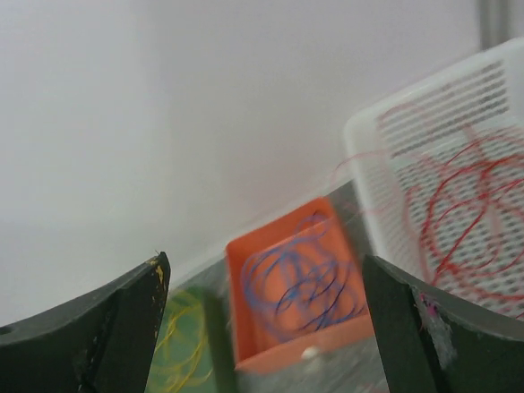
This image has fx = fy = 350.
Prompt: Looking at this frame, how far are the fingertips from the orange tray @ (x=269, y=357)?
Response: 325 mm

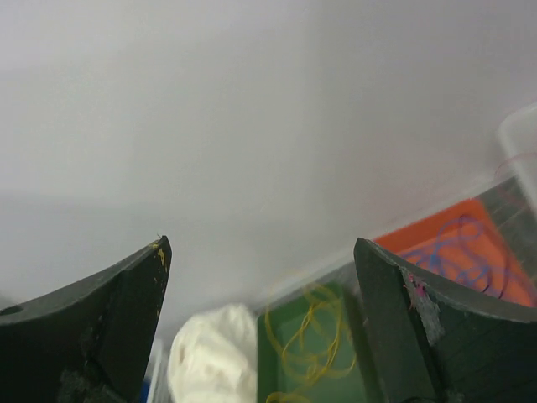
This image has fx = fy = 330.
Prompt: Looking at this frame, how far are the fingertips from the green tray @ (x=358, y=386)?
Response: 431 mm

